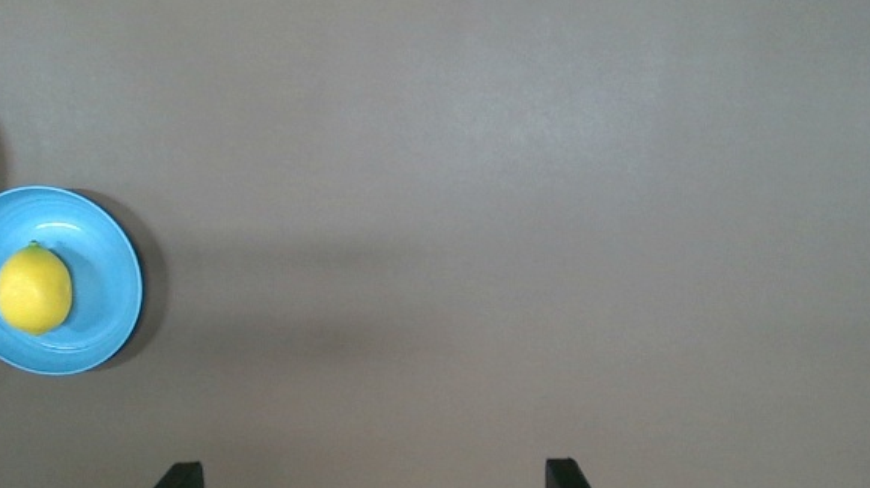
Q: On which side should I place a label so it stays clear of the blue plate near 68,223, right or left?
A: Right
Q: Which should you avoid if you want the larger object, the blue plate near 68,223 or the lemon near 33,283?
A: The lemon
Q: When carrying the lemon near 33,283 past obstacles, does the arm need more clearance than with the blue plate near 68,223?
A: No
